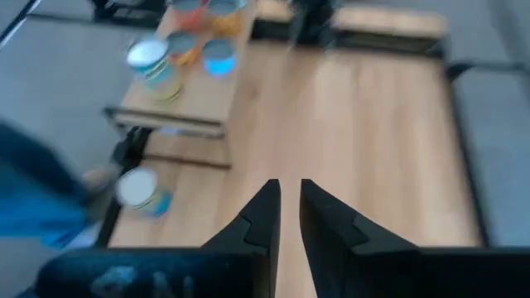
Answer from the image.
<question>Wider than 3 centimetres? I mean the white-topped can located at x=142, y=194.
A: No
B: Yes</question>
<answer>B</answer>
<question>Judging from the image, how far is the white-topped can located at x=142, y=194 from the large silver-topped can located at x=147, y=54?
A: 12.1 centimetres
B: 44.9 centimetres
C: 23.3 centimetres
D: 6.3 centimetres</question>
<answer>C</answer>
<question>real length of the white-topped can located at x=142, y=194?
A: 5.2 centimetres
B: 10.3 centimetres</question>
<answer>B</answer>
<question>distance camera the white-topped can located at x=142, y=194
A: 80.0 centimetres
B: 46.2 centimetres</question>
<answer>B</answer>
